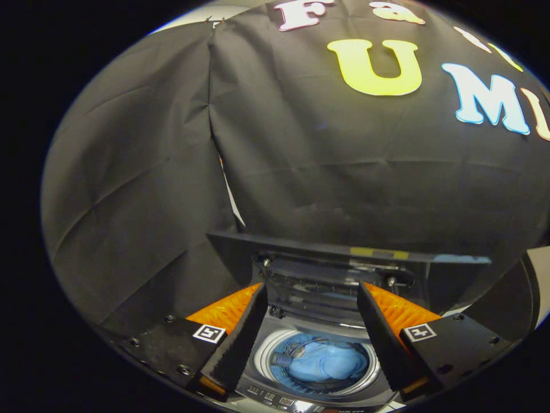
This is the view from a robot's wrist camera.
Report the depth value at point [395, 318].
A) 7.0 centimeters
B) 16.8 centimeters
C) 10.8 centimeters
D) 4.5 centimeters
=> A
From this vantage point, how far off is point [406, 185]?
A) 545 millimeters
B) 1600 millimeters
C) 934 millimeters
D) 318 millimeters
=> A
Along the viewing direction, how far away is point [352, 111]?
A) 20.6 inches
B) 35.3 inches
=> A
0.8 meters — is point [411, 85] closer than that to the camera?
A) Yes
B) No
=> A
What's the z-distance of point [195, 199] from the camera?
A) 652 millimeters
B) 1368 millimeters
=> A
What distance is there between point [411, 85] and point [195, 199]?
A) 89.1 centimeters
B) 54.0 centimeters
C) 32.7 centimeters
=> A
